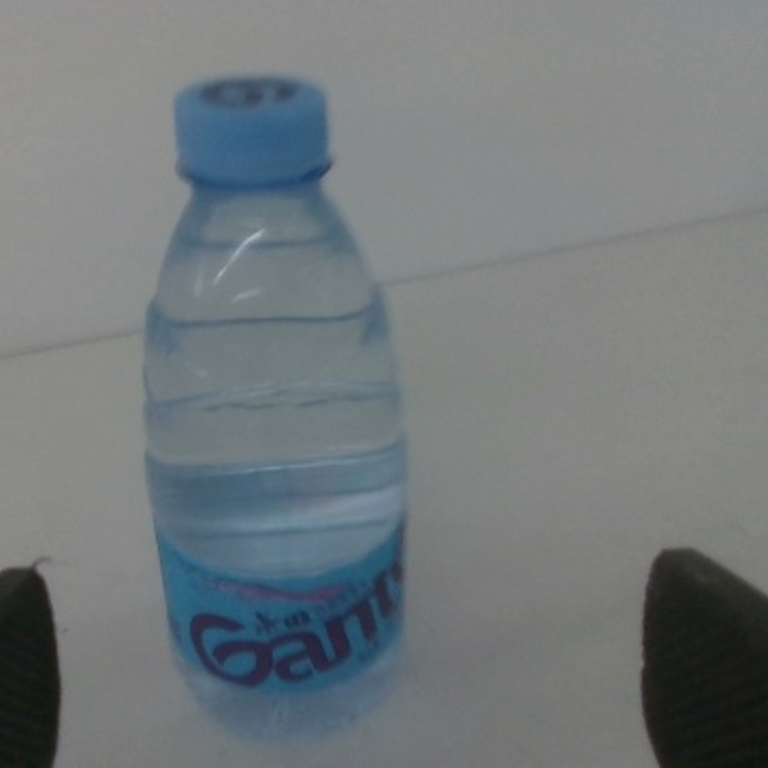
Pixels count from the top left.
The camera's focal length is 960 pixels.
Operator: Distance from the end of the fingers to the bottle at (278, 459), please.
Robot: roughly 10 cm
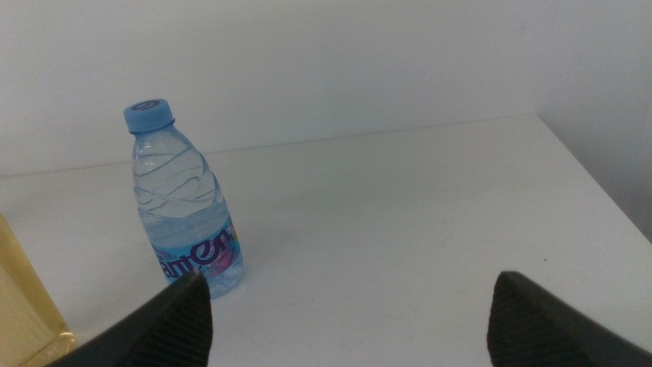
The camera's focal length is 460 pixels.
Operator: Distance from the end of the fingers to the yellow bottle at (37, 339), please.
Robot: roughly 32 cm
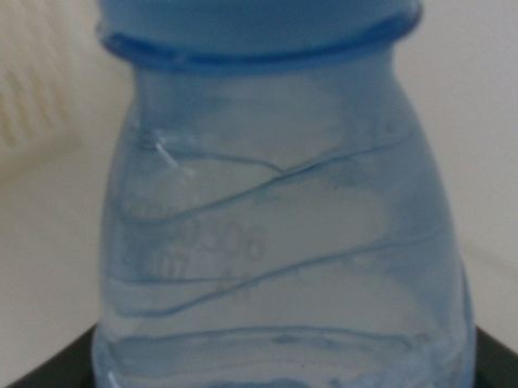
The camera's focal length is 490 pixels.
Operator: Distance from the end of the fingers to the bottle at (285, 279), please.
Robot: roughly 16 cm
